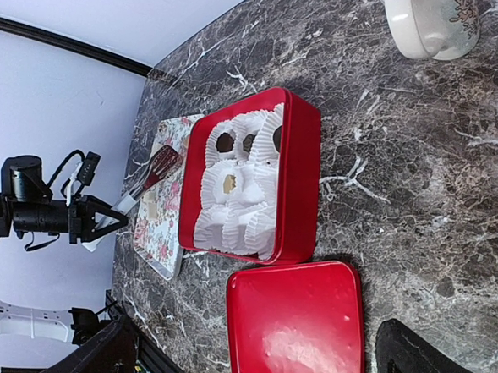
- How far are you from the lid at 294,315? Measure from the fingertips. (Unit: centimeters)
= 21.8
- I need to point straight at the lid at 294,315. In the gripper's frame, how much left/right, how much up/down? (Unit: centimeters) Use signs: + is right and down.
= (4.2, 15.7)
